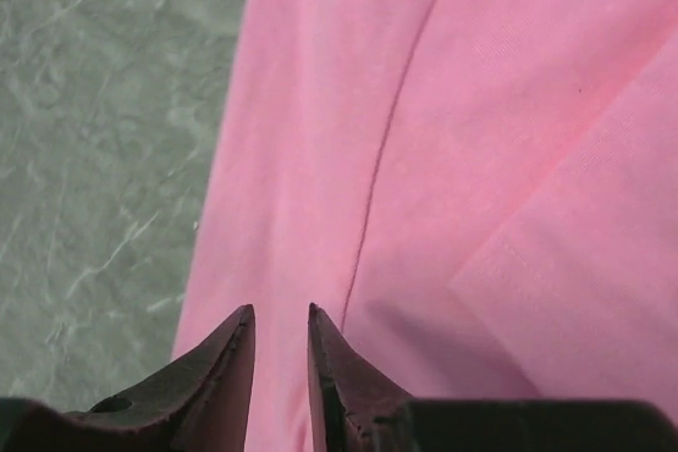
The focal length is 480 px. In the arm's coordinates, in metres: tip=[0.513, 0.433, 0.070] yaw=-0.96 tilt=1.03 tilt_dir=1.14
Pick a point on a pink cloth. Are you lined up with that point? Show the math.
Pink cloth: at (446, 167)
Going straight down, the gripper lands at: (350, 304)
Gap right in the image ≈ 0.036 m
Gap up in the image ≈ 0.047 m
Image right, in the arm's axes = (cos(yaw), sin(yaw)) = (cos(-0.96), sin(-0.96)) = (0.574, -0.819)
Image up, in the arm's axes = (-sin(yaw), cos(yaw)) = (0.819, 0.574)
Move = gap right * image right + gap up * image up = 0.036 * (0.574, -0.819) + 0.047 * (0.819, 0.574) = (0.059, -0.003) m
Target = tip + move = (0.513, 0.433) + (0.059, -0.003) = (0.572, 0.430) m
Length of the move = sqrt(0.059^2 + (-0.003)^2) = 0.059 m
Lined up (within 0.02 m)? 0.059 >= 0.02, so no
